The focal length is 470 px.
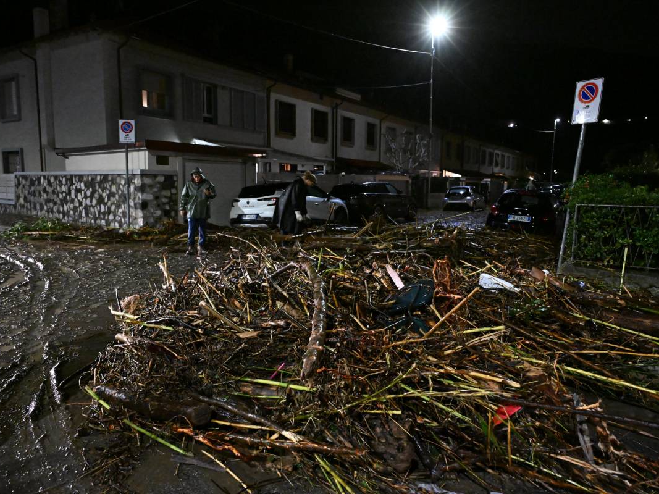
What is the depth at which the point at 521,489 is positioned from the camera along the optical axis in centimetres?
271

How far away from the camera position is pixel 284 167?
1002 inches

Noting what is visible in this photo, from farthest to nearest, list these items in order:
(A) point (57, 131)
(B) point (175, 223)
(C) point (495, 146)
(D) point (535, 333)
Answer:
(C) point (495, 146) → (A) point (57, 131) → (B) point (175, 223) → (D) point (535, 333)

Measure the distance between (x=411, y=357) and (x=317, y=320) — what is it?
0.85 m

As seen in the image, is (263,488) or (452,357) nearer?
(263,488)

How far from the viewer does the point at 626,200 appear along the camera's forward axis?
21.5 ft

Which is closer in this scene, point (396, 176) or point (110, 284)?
point (110, 284)

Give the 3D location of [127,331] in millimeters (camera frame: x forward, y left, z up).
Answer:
(4532, 1930, -807)

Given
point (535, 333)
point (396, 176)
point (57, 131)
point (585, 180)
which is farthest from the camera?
point (396, 176)

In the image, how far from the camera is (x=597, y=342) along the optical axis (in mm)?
4238

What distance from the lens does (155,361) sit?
389cm

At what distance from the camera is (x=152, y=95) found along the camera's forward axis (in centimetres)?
1839

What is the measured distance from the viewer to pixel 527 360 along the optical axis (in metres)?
3.87

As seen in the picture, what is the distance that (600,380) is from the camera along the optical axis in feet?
12.8

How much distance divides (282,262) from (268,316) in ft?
4.11

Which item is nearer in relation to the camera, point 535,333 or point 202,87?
point 535,333

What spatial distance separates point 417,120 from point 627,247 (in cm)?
3166

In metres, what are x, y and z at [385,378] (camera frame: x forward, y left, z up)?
(3.49, -0.42, -0.98)

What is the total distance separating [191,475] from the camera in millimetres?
2865

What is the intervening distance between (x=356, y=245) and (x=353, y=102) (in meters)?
24.5

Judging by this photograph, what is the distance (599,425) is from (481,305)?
1749 millimetres

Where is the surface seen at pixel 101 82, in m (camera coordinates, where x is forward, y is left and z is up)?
(16.70, 8.02, 5.79)

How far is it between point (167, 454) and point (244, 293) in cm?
217
